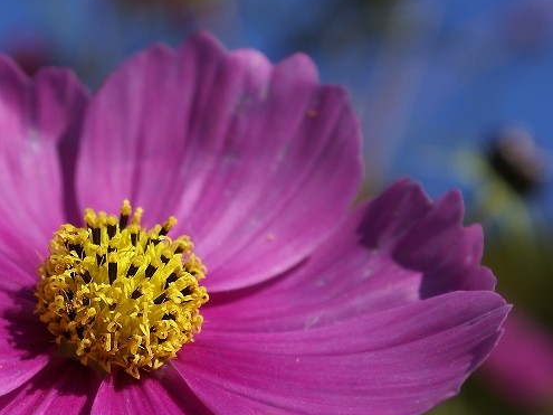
The true width of the flower disc florets is 0.6in.
The distance from the camera to the flower disc florets is 6.7in.
Relative to the camera, the cosmos flower located at x=124, y=319 sits at a depth of 6.6in.
